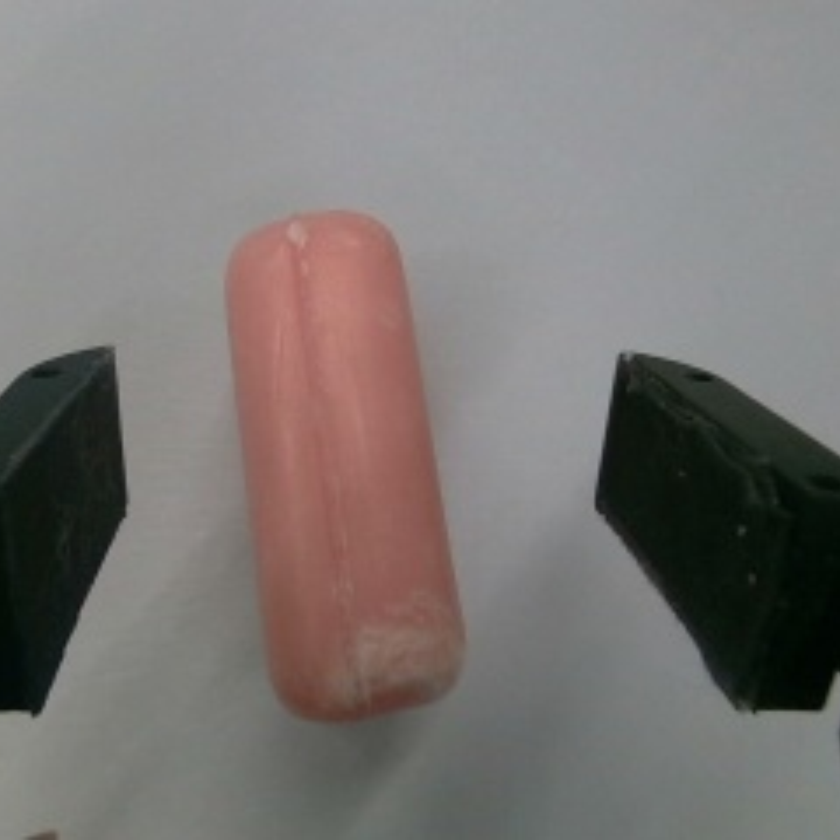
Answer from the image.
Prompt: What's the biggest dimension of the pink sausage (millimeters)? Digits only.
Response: 77

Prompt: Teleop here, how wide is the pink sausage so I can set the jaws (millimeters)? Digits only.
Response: 29

